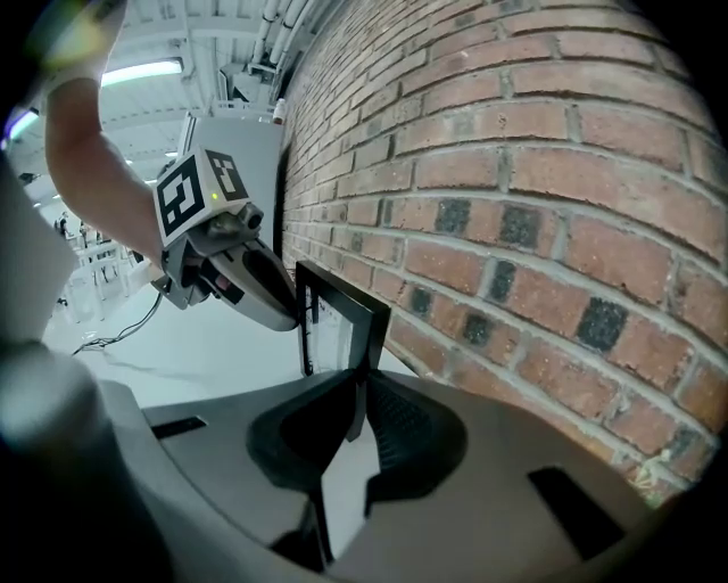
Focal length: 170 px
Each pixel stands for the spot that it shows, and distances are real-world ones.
Distance from the spot at pixel (x=255, y=313) to the spot at pixel (x=208, y=251)?
Answer: 7.2 cm
Say the depth of the spot at pixel (x=373, y=278).
Answer: 31.6 cm
nearer the camera? the spot at pixel (x=497, y=218) or the spot at pixel (x=278, y=335)
Answer: The spot at pixel (x=497, y=218)
Depth of the spot at pixel (x=510, y=273) from the viewer?
Answer: 14.1 cm
